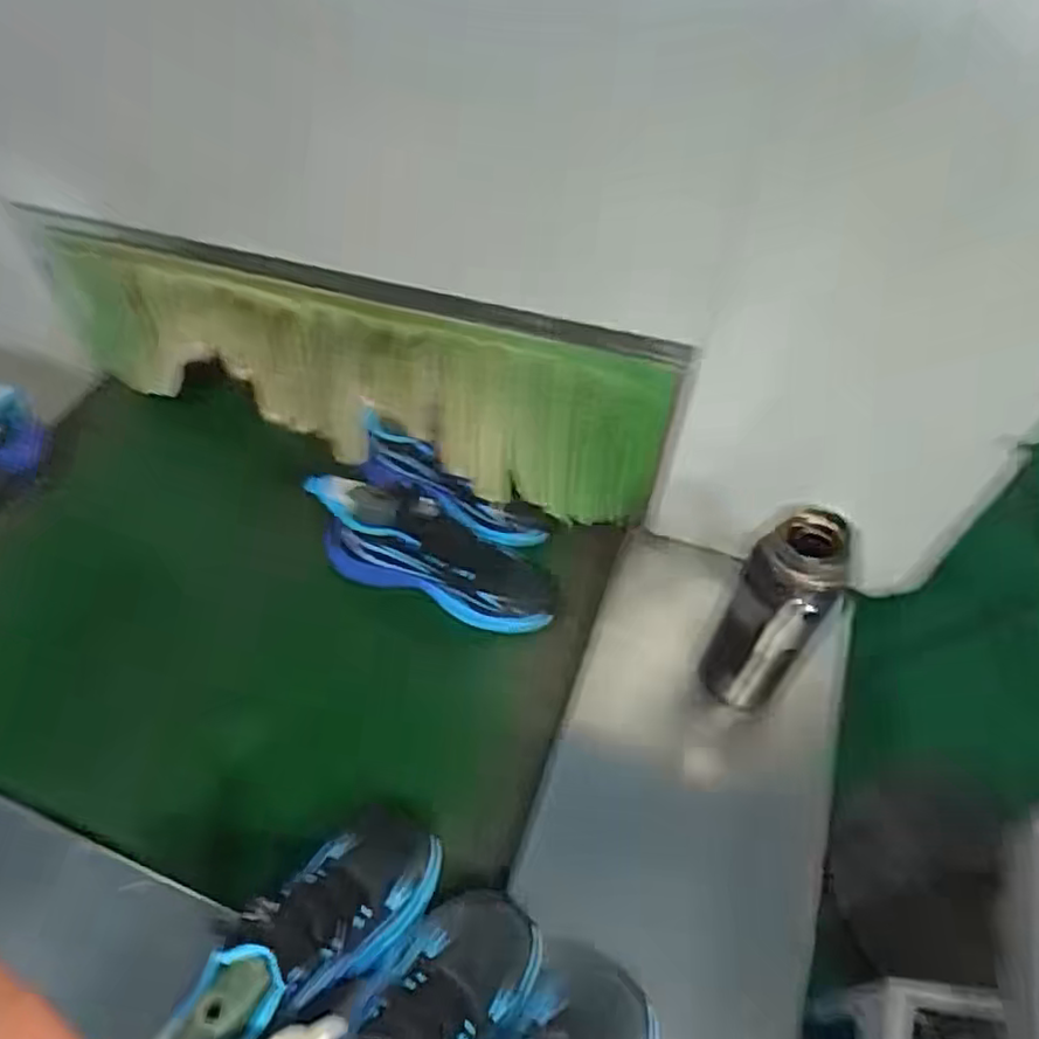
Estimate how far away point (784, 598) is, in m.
0.637
